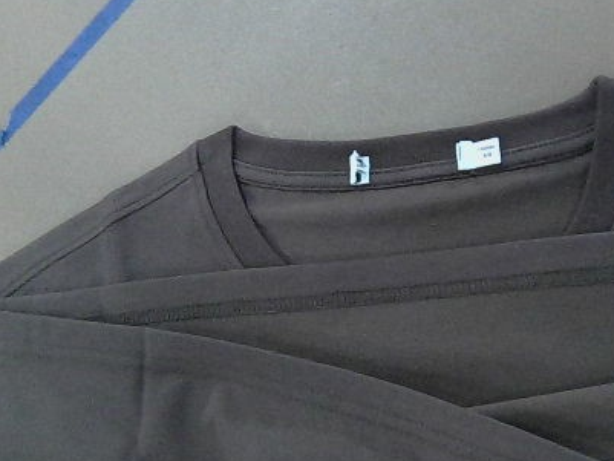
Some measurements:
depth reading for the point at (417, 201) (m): 0.323
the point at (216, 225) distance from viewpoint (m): 0.348
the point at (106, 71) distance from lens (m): 0.370
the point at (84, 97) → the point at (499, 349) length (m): 0.239
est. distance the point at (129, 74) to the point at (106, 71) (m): 0.013
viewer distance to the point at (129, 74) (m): 0.366
